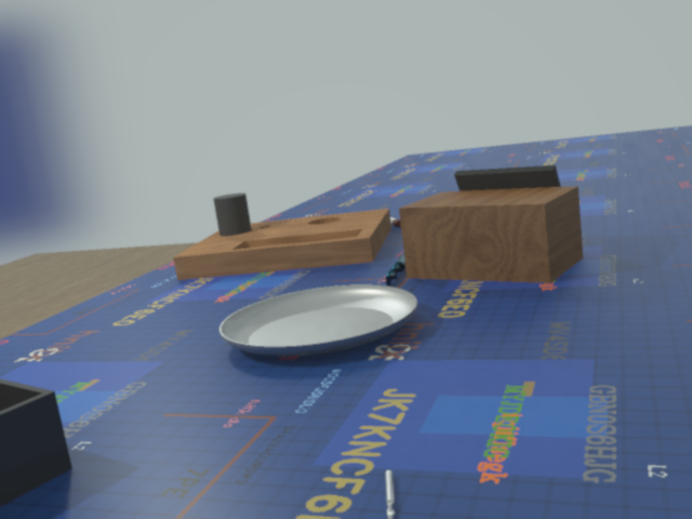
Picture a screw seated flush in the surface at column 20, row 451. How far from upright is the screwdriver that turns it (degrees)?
90°
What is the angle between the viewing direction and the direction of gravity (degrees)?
78°
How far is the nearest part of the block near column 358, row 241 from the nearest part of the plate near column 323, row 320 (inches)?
6 in
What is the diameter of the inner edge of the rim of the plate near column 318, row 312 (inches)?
6 in
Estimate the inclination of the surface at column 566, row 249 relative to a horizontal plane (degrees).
90°
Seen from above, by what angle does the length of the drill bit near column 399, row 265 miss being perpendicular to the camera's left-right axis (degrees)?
16°
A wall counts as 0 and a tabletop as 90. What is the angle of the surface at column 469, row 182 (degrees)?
24°
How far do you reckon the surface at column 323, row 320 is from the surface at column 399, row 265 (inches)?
6 in
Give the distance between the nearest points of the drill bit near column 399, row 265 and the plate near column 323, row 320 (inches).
2 in
